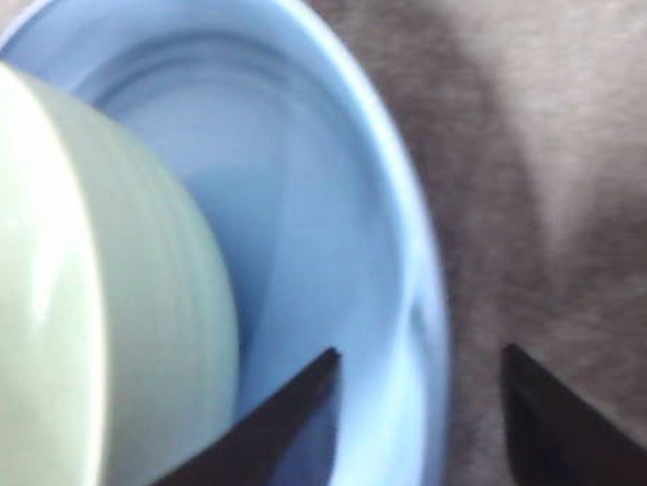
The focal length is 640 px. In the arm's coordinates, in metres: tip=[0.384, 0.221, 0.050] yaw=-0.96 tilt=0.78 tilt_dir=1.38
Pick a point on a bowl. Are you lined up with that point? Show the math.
Bowl: pixel (97, 340)
Where the gripper would land if it went straight down: (447, 366)
Gap right in the picture ≈ -0.030 m
Gap up in the picture ≈ 0.005 m
Picture right, in the arm's axes = (cos(yaw), sin(yaw)) = (cos(-0.96), sin(-0.96)) = (0.574, -0.819)
Picture up, in the arm's axes = (-sin(yaw), cos(yaw)) = (0.819, 0.574)
Move = gap right × picture right + gap up × picture up = -0.030 × (0.574, -0.819) + 0.005 × (0.819, 0.574) = (-0.013, 0.027) m
Target = tip + move = (0.384, 0.221) + (-0.013, 0.027) = (0.371, 0.248) m
Distance to move = √((-0.013)² + 0.027²) = 0.030 m
Lined up (within 0.02 m)? 0.030 ≥ 0.02, so no
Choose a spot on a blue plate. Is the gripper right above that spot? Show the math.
Blue plate: pixel (183, 43)
Where the gripper would land if it went straight down: (447, 366)
Gap right in the picture ≈ -0.079 m
Gap up in the picture ≈ 0.083 m
Picture right, in the arm's axes = (cos(yaw), sin(yaw)) = (cos(-0.96), sin(-0.96)) = (0.574, -0.819)
Picture up, in the arm's axes = (-sin(yaw), cos(yaw)) = (0.819, 0.574)
Move = gap right × picture right + gap up × picture up = -0.079 × (0.574, -0.819) + 0.083 × (0.819, 0.574) = (0.023, 0.112) m
Target = tip + move = (0.384, 0.221) + (0.023, 0.112) = (0.407, 0.333) m
Distance to move = √(0.023² + 0.112²) = 0.114 m
Lined up (within 0.02 m)? 0.114 ≥ 0.02, so no
